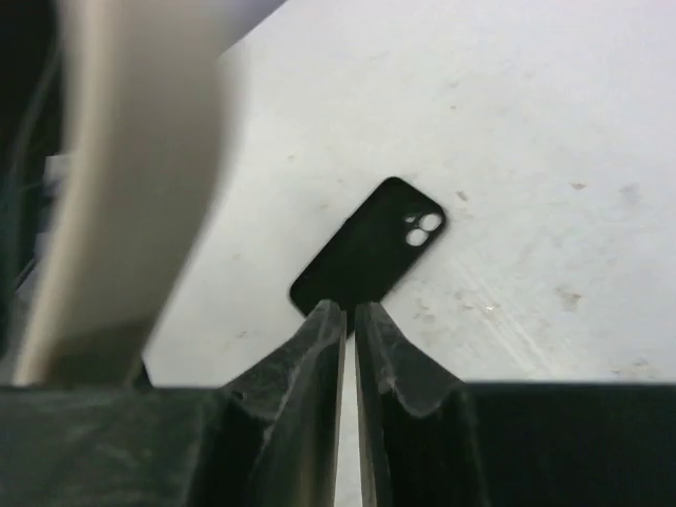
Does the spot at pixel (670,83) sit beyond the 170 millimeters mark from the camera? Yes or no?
yes
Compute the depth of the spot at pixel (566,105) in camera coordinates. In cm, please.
around 38.9 centimeters
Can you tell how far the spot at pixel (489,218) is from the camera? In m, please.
around 0.380 meters
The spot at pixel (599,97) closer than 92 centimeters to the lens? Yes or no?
yes
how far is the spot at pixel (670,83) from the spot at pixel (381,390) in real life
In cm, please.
around 41.8 centimeters
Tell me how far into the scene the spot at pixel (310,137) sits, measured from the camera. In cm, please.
around 49.6 centimeters
